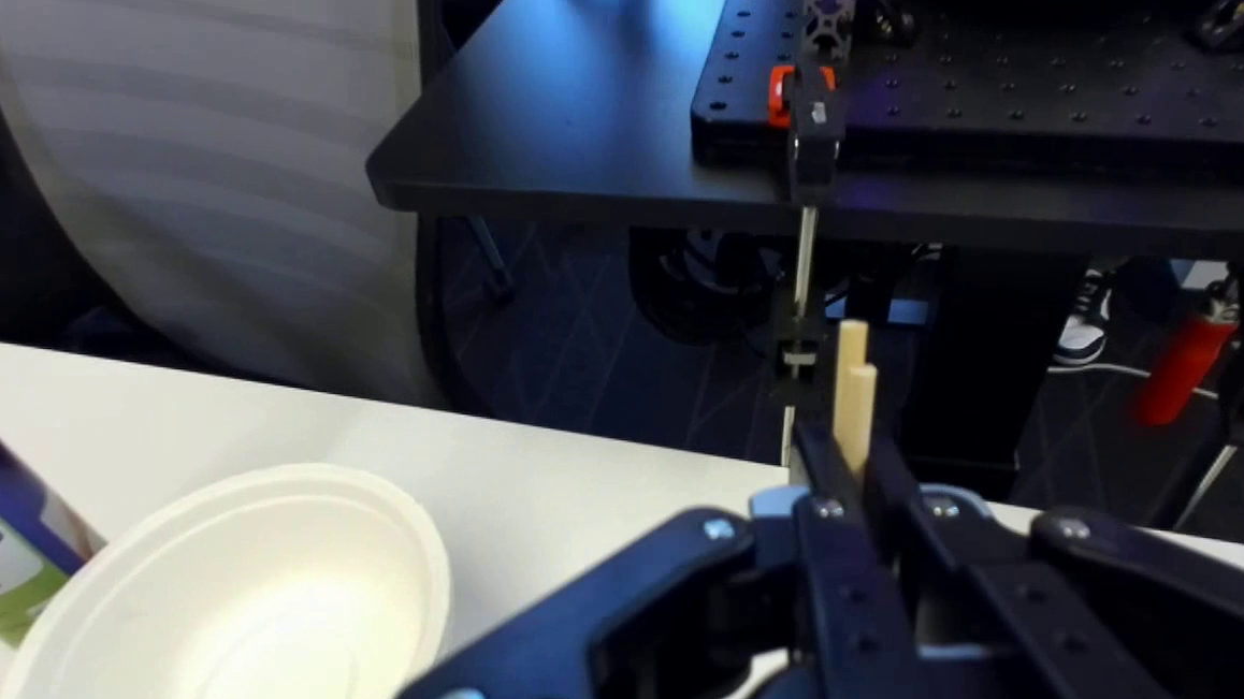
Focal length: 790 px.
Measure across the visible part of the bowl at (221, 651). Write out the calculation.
Real span: about 15.1 cm
Edges: (39, 617), (447, 617)
Span in pixels = 447 - 39 = 408 px
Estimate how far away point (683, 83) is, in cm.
39.5
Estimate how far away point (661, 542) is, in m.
0.117
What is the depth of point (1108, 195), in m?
0.315
